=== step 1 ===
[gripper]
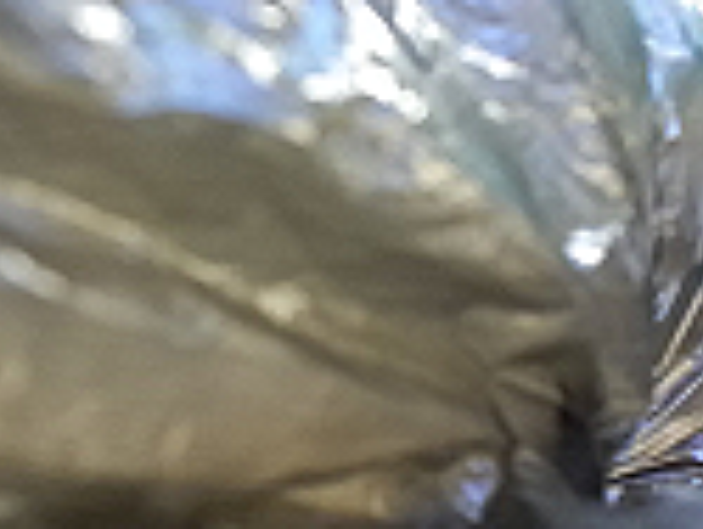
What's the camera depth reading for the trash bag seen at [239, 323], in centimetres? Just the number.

6.8

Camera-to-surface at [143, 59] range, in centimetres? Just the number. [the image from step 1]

5.9

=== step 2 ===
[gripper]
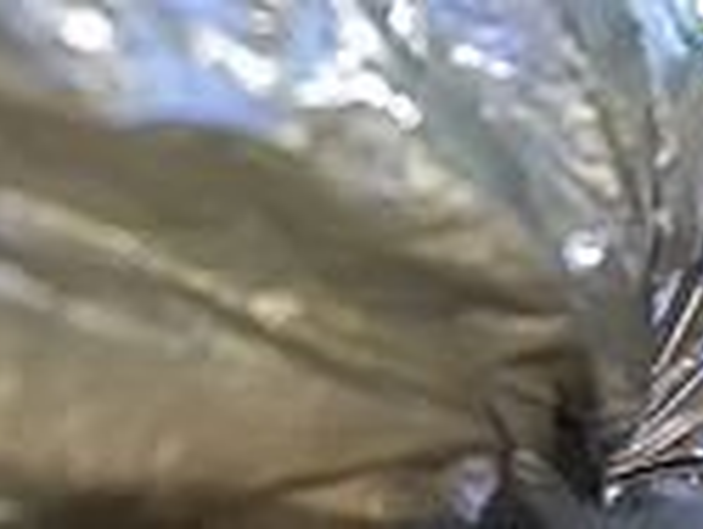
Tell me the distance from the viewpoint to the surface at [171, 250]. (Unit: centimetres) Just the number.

6.3

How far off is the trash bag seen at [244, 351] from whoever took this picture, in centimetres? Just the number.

6.6

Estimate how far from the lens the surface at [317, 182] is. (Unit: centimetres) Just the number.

6.9

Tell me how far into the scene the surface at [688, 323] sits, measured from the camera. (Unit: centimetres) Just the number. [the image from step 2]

13.4

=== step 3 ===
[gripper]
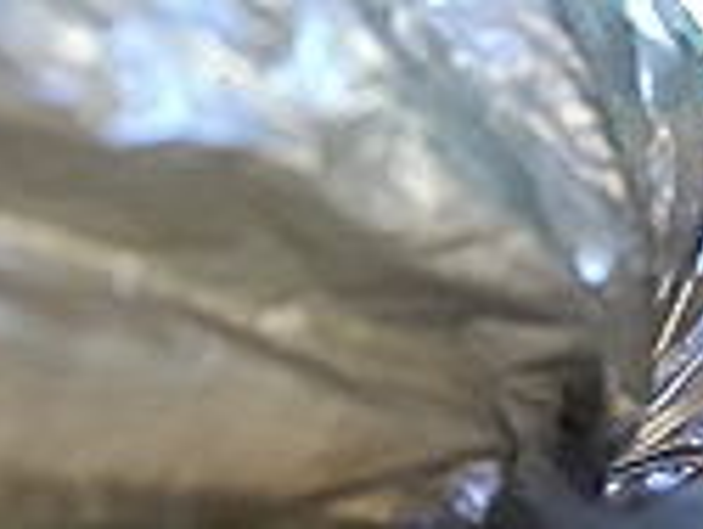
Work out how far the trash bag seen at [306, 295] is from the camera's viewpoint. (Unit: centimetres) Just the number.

8.8

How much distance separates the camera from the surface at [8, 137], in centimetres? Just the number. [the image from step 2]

5.3

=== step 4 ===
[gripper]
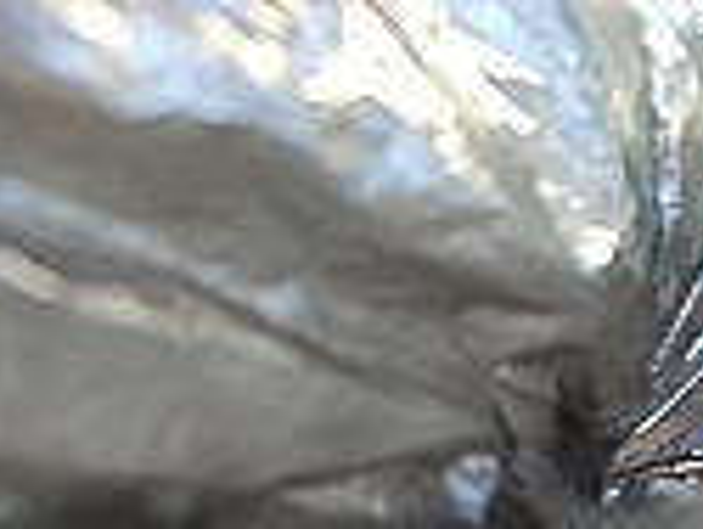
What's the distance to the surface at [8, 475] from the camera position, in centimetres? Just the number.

5.5

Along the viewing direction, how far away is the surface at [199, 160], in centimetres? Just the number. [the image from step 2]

6.2

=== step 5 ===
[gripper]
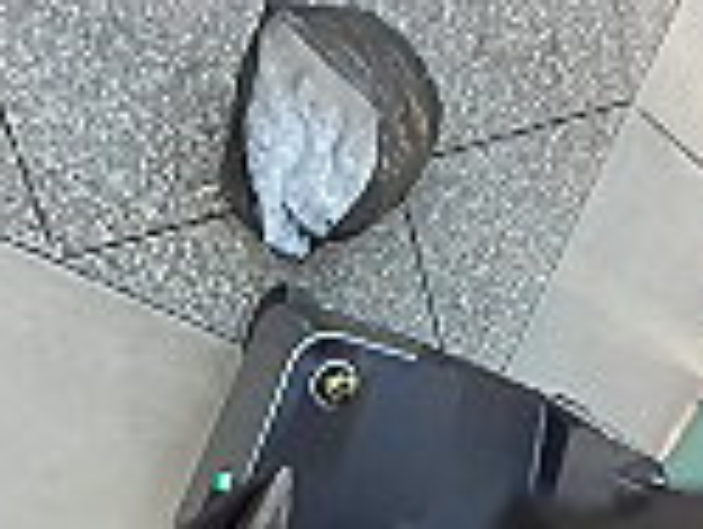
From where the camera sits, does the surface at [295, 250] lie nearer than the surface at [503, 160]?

yes

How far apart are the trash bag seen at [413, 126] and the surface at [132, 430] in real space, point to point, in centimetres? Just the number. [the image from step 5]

61.9

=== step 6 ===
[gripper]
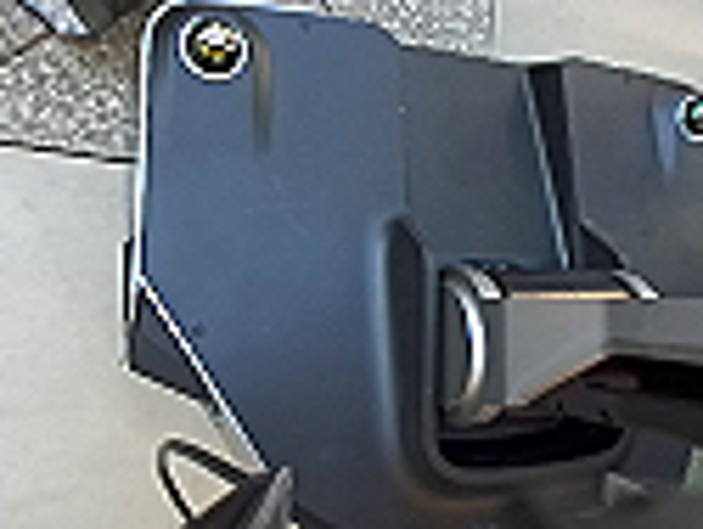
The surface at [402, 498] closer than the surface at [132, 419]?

yes

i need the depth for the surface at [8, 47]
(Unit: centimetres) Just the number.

64.3

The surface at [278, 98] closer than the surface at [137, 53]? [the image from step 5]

yes

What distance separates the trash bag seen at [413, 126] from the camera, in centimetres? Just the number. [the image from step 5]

68.7

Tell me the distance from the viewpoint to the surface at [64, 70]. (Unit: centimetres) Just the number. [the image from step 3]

8.1

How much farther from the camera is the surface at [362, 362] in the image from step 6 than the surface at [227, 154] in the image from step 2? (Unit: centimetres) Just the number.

36.0

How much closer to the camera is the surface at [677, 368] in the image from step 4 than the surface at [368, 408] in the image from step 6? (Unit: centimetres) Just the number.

27.7

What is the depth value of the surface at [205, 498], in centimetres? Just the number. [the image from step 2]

6.5

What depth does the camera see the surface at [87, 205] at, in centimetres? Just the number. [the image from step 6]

67.1

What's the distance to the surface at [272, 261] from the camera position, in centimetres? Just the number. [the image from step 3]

8.5

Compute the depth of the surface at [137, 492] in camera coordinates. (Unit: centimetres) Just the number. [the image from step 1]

6.3

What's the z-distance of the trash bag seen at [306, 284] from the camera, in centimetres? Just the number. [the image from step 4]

7.1

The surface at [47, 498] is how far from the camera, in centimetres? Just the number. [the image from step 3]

7.3

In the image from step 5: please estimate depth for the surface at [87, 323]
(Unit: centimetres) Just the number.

76.3

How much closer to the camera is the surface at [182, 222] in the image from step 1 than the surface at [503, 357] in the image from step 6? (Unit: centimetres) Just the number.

28.8

